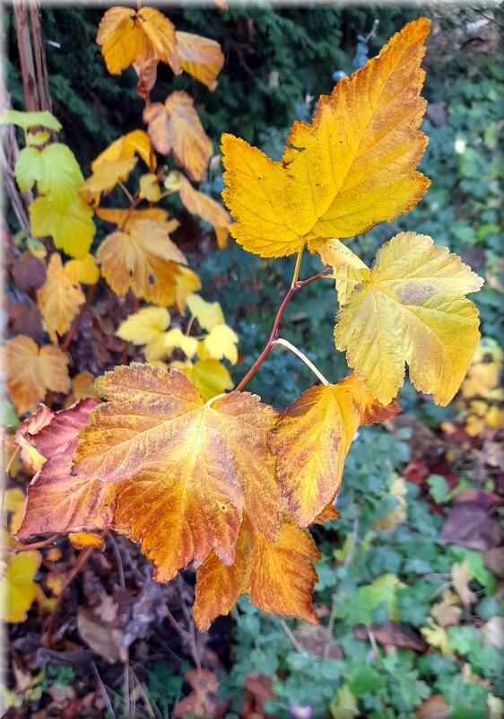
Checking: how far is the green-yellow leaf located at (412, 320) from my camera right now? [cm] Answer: 19.7 centimeters or so.
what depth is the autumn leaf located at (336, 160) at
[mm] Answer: Close to 188 millimeters.
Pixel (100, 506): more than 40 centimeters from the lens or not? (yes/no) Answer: no
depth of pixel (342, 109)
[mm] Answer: About 182 millimeters from the camera.
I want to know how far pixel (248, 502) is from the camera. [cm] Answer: Around 21.0 centimeters.
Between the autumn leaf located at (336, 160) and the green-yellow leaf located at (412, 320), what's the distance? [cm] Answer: About 5.0 centimeters.
